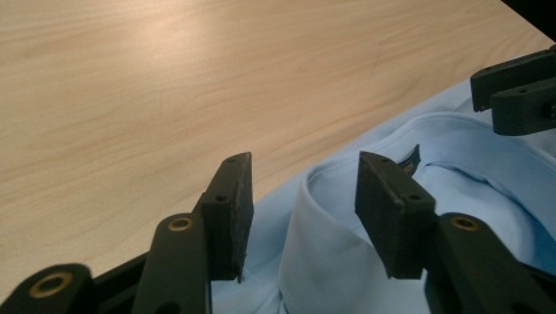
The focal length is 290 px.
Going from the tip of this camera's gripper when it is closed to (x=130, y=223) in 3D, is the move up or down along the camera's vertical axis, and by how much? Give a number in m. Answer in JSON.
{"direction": "down", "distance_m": 0.023}

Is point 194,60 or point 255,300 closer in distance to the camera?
point 255,300

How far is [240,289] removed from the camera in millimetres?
111

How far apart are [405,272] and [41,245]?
0.460 feet

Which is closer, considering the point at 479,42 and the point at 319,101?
the point at 319,101

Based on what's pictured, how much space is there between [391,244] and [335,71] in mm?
178

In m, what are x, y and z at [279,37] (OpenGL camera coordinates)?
(0.001, 0.097, -0.229)

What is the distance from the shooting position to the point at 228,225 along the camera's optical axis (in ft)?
0.232

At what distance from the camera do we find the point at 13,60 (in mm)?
157

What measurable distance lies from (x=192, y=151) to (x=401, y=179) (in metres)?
0.115

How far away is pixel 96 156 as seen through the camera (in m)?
0.143

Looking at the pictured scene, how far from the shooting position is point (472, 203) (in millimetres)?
189

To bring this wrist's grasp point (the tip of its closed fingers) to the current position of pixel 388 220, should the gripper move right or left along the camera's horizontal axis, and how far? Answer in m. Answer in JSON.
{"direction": "right", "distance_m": 0.020}

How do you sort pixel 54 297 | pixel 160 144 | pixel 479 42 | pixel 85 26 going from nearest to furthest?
pixel 54 297
pixel 160 144
pixel 85 26
pixel 479 42

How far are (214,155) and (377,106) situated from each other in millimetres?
132

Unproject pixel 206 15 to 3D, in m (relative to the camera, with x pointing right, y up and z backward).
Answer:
(-0.056, 0.111, -0.219)

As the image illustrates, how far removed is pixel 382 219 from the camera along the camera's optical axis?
79 mm

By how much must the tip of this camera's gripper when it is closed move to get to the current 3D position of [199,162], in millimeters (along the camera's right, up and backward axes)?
(-52, 4, -43)

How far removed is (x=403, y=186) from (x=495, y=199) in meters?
0.167

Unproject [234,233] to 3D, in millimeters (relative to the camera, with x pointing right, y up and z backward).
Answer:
(-11, -19, -72)

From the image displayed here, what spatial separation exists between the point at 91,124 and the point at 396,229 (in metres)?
0.156

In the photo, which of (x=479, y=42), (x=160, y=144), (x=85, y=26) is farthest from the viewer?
(x=479, y=42)

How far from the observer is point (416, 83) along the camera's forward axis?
0.813 feet

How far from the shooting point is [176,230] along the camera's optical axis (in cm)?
6.5

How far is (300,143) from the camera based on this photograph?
18.1 centimetres

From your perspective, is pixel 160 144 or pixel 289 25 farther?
pixel 289 25

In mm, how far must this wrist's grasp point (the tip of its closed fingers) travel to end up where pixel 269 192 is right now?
42
